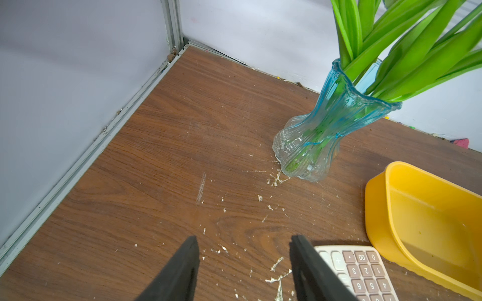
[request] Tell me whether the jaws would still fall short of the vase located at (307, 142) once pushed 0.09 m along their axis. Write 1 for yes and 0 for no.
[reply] 1
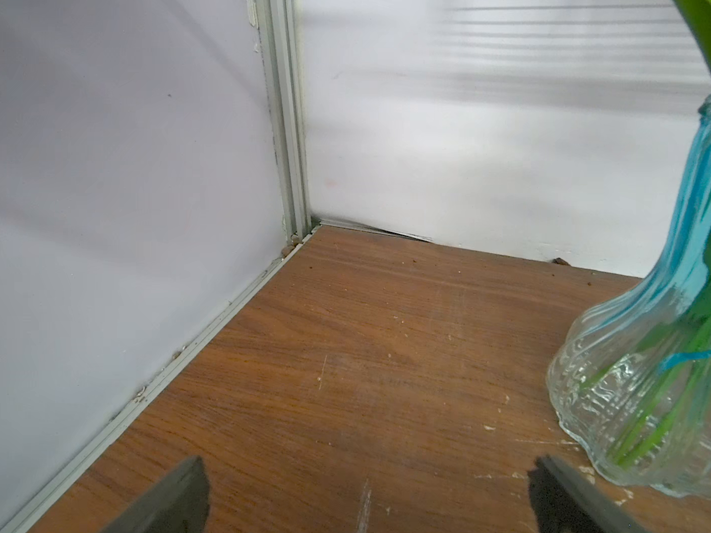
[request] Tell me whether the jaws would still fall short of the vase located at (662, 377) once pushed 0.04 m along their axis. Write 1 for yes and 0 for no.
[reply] 1
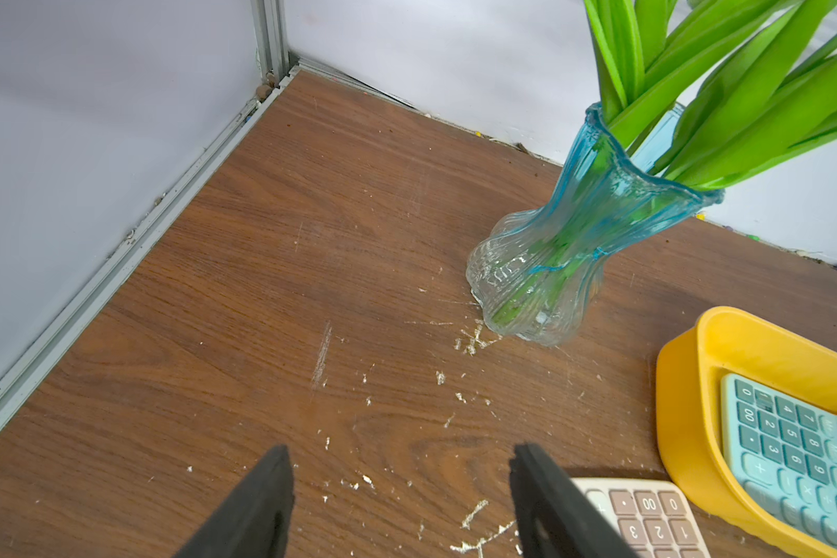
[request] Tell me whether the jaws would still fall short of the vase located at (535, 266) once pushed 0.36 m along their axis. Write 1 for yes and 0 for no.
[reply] 0
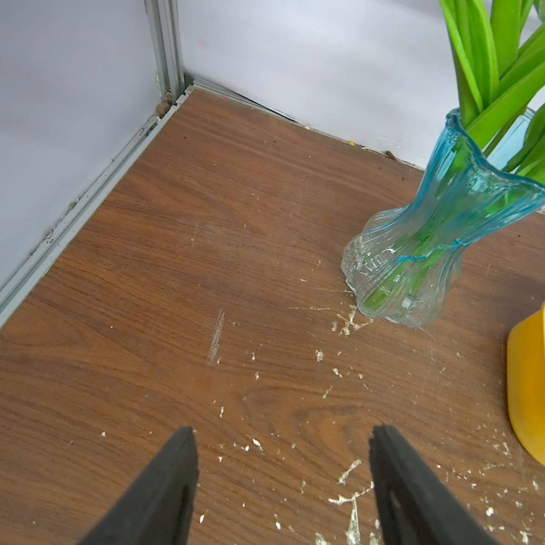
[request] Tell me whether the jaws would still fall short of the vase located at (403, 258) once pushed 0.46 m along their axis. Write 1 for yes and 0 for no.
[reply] 0
